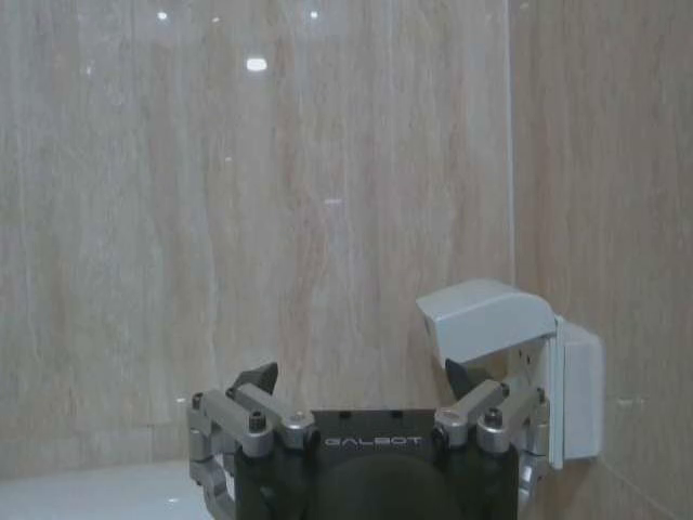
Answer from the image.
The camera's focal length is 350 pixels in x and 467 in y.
Please compute the straight-line distance between the spot at pixel x=208, y=299 and the spot at pixel x=657, y=320.
A: 435 millimetres
B: 227 millimetres
A: 435 millimetres
Pick the nearer of the spot at pixel x=635, y=236 and the spot at pixel x=80, y=458.
A: the spot at pixel x=80, y=458
B: the spot at pixel x=635, y=236
B: the spot at pixel x=635, y=236
Depth check: which is nearer the camera, the spot at pixel x=208, y=299 or the spot at pixel x=657, y=320?
A: the spot at pixel x=208, y=299
B: the spot at pixel x=657, y=320
B: the spot at pixel x=657, y=320
Where along the depth axis is the spot at pixel x=461, y=198, counting from the camera?
A: 107 millimetres
B: 213 millimetres
C: 54 millimetres
D: 423 millimetres
D: 423 millimetres
Guess how far the spot at pixel x=233, y=151 is from the lens.
A: 198 millimetres
B: 426 millimetres
B: 426 millimetres
